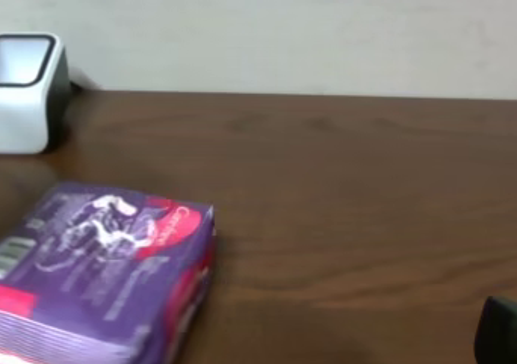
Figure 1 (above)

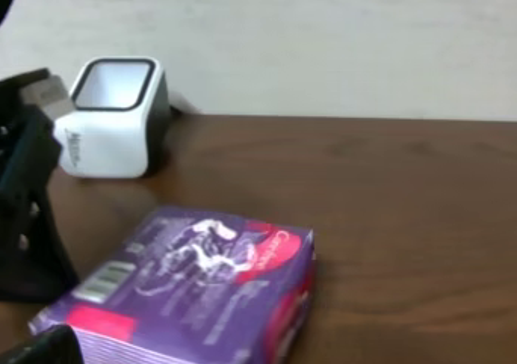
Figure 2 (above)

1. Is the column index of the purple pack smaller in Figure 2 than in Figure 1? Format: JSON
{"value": "no"}
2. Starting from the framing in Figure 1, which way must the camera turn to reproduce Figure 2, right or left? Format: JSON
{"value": "left"}
